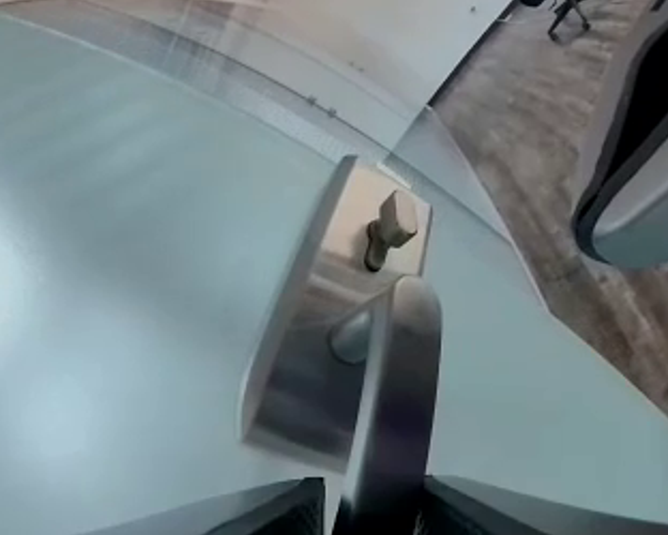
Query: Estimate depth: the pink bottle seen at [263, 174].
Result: I can't answer that: there isn't a pink bottle in the photo.
Query: Tell me how far into the scene the surface at [195, 364] sits, measured from the camera.
Result: 36.1 centimeters
